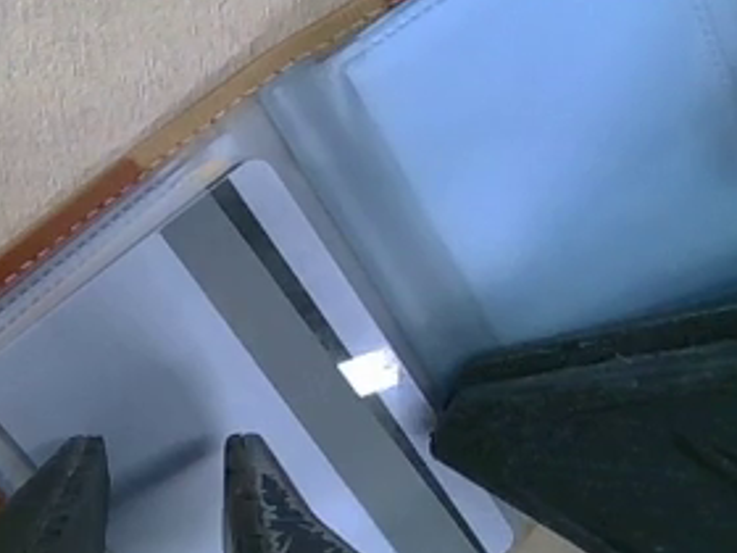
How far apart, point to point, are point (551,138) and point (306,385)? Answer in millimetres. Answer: Looks like 53mm.
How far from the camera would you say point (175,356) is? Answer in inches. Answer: It's 5.9in away.
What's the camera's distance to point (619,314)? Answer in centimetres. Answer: Roughly 17.8cm from the viewpoint.
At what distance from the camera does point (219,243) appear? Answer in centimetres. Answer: 14.8cm or so.
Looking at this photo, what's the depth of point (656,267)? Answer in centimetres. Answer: Approximately 17.7cm.
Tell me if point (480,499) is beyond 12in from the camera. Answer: no
